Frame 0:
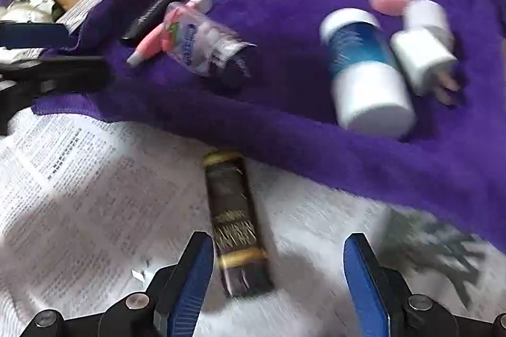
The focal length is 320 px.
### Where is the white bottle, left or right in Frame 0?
right

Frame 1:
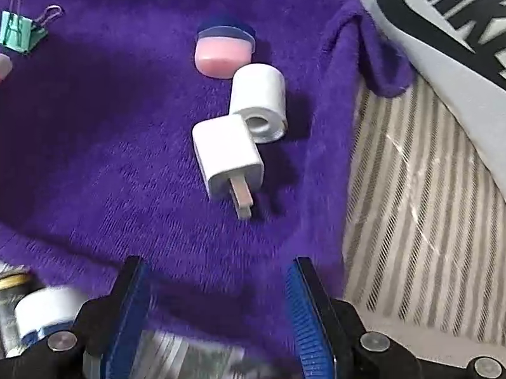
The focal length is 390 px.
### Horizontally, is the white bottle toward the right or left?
left

